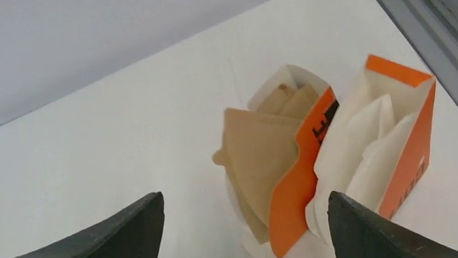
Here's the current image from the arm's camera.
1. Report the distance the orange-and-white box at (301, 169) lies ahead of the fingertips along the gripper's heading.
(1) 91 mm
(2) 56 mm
(1) 91 mm
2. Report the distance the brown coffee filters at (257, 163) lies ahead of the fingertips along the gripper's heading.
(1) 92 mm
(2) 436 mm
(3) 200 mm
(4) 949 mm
(1) 92 mm
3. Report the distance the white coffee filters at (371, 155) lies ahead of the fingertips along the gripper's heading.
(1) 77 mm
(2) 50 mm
(1) 77 mm
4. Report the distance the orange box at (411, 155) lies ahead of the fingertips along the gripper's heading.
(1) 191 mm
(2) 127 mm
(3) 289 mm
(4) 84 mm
(4) 84 mm
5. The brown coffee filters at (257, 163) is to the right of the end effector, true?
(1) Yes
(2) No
(1) Yes
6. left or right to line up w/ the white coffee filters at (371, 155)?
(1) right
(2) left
(1) right
